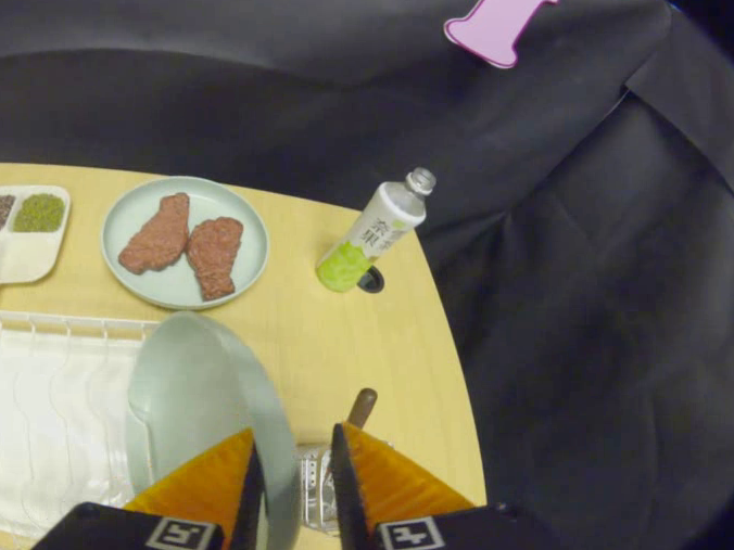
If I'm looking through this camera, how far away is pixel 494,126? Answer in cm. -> 62.1 cm from the camera.
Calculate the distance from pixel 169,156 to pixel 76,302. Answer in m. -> That's roughly 0.335 m.
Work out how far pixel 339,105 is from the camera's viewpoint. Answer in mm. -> Around 509 mm.
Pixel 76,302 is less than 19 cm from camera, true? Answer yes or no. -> No.
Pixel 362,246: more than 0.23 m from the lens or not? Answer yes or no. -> Yes.
